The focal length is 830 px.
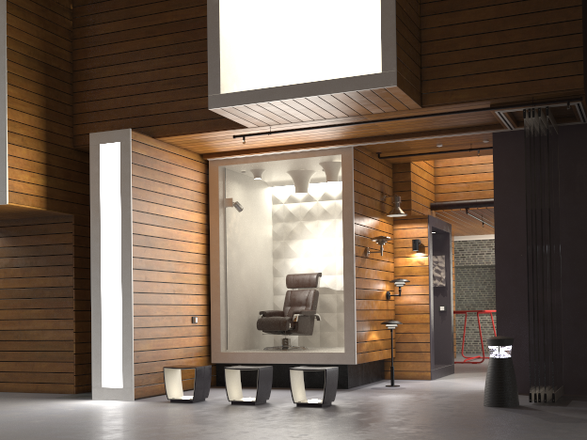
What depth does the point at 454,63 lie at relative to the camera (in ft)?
28.5

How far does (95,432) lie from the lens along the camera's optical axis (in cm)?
673

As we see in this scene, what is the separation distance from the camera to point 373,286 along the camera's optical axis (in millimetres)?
10898

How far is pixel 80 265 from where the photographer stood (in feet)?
34.3

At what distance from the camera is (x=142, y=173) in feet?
32.0

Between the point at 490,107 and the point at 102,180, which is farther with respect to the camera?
the point at 102,180

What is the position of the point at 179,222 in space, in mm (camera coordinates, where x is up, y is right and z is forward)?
(-34, -1424, 10434)

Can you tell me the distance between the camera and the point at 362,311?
1042 centimetres

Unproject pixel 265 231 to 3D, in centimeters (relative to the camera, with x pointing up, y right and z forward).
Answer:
(-18, -41, 1233)

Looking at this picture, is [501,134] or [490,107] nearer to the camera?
[490,107]

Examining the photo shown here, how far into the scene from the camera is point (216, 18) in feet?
28.7

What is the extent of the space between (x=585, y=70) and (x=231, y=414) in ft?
16.0

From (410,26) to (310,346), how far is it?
5289 millimetres

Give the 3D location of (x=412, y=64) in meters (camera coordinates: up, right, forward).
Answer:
(1.55, 1.19, 8.52)

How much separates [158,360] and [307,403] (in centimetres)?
226

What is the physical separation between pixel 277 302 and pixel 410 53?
5.06m

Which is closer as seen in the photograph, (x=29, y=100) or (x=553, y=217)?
(x=553, y=217)

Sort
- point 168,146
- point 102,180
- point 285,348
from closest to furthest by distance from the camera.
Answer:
1. point 102,180
2. point 168,146
3. point 285,348

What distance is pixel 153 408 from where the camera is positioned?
8429mm

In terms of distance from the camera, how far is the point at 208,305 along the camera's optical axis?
1101 cm

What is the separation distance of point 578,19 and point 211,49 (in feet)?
11.9

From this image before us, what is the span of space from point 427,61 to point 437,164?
14.8 feet

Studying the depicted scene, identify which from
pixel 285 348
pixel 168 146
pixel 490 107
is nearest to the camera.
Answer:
pixel 490 107
